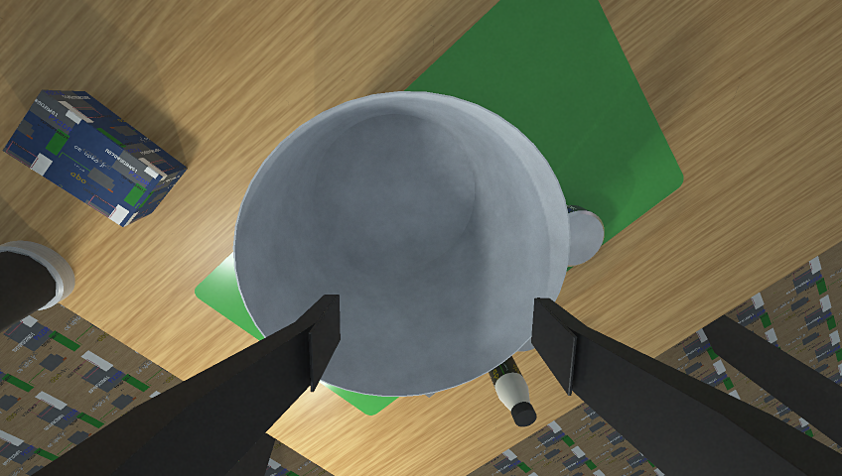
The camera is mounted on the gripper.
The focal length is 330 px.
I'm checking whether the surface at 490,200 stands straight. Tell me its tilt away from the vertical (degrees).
roughly 8 degrees
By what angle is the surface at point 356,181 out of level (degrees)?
roughly 0 degrees
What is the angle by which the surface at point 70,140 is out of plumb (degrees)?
roughly 90 degrees
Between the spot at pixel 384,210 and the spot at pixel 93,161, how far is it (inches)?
roughly 12.1 in
